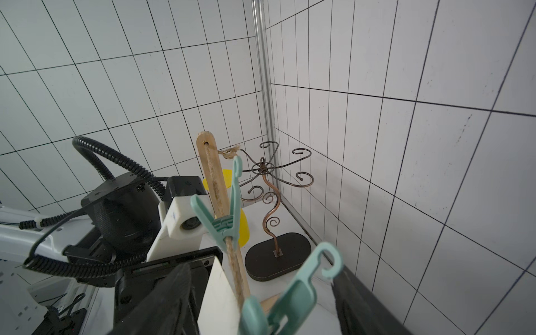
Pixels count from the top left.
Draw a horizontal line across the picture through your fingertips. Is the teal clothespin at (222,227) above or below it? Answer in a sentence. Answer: In the picture, the teal clothespin at (222,227) is above the fingertips.
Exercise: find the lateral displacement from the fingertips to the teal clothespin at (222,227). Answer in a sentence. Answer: Measured sideways from the fingers, the position of the teal clothespin at (222,227) is 29 millimeters to the left.
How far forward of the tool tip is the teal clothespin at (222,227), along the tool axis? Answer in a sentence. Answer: Ignoring sideways offset, the teal clothespin at (222,227) is ahead of the fingertips along the tool axis by 43 millimeters.
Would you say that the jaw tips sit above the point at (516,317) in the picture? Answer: Yes.
